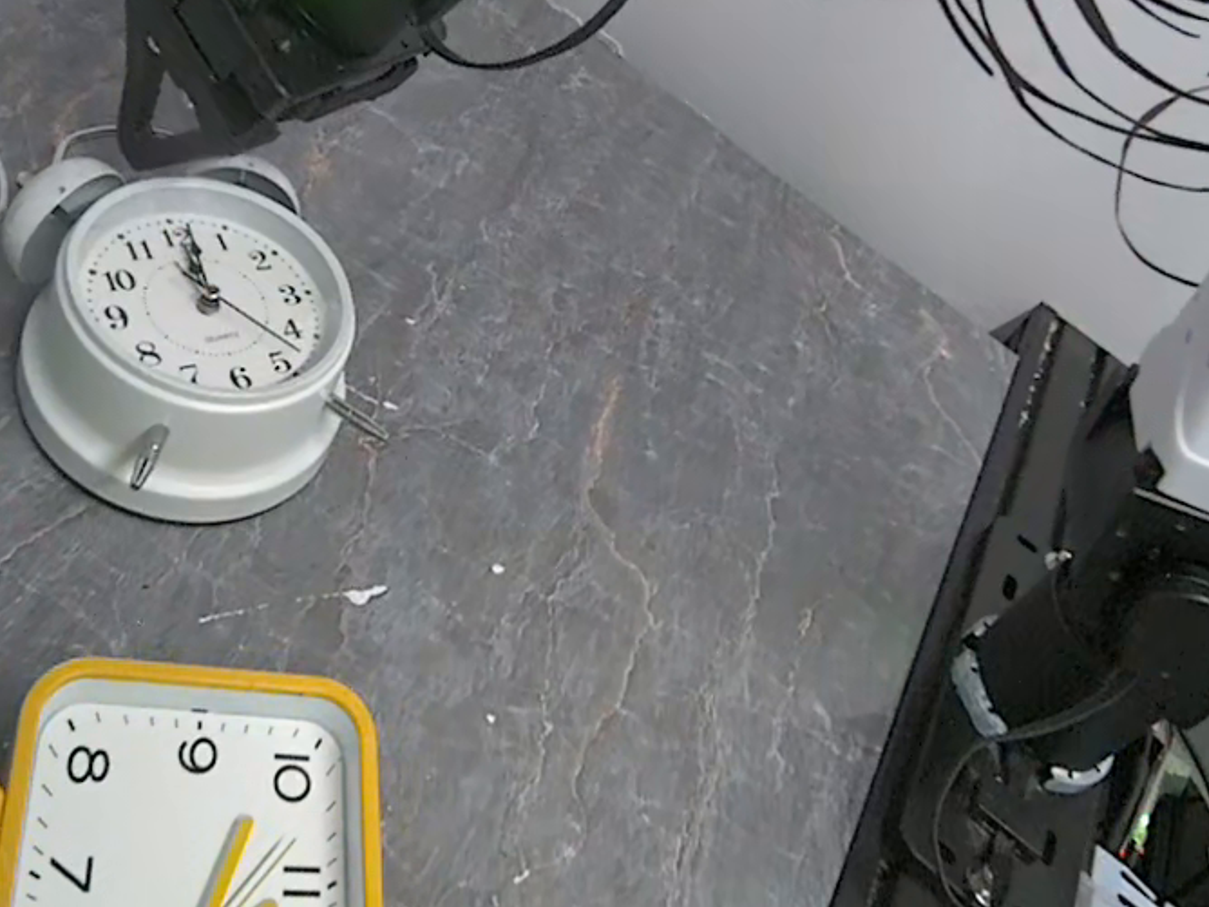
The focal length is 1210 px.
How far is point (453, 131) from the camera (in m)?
0.631
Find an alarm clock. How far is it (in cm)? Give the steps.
Location: (192, 317)
Edges: (178, 176), (178, 520)
Size in the image = 520 - 176 = 344 px
Actual size ≈ 12.1 cm
Distance = focal length * actual size / size in the image = 1210 * 12.1 / 344 = 42.6 cm
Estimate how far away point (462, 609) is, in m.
0.440
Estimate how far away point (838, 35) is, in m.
0.744
